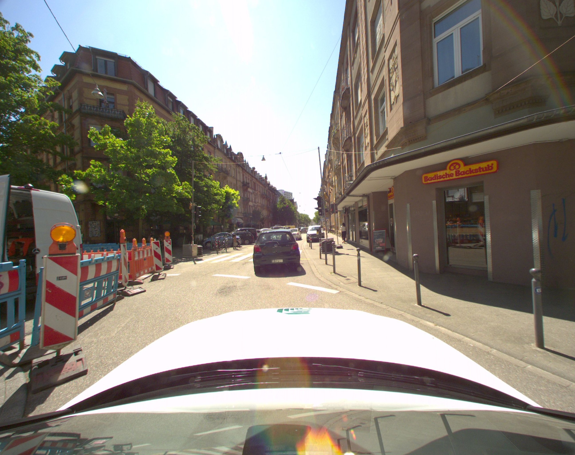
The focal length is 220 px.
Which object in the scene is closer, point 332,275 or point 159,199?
point 332,275

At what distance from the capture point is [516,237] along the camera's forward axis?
490 cm

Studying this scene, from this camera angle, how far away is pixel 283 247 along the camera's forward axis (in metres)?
7.16

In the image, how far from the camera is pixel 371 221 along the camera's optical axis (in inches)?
422

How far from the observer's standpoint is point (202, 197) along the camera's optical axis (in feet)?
71.3

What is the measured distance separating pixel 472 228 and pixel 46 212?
10138 millimetres

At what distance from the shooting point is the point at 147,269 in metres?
8.08

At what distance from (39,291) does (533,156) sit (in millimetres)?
9360

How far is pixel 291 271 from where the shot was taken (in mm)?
7166

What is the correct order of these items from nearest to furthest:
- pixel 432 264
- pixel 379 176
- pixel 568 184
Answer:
pixel 432 264 < pixel 379 176 < pixel 568 184

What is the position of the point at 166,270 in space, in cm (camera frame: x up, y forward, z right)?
(-195, 971, -565)

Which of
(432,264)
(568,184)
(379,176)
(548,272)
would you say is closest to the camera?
(548,272)

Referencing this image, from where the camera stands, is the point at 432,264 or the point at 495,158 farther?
the point at 432,264

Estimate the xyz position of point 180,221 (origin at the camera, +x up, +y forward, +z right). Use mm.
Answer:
(446, 19659, -10128)

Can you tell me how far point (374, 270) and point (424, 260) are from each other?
4.70 feet

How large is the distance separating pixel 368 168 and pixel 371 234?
15.4 feet

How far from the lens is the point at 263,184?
79694 millimetres

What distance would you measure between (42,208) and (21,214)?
1.17 m

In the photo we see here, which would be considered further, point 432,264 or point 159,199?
point 159,199

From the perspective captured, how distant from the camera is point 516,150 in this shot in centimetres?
489

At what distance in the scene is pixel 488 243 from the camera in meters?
5.20

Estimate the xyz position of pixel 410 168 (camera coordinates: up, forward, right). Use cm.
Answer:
(165, 627, 346)

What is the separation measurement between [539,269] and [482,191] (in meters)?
2.05
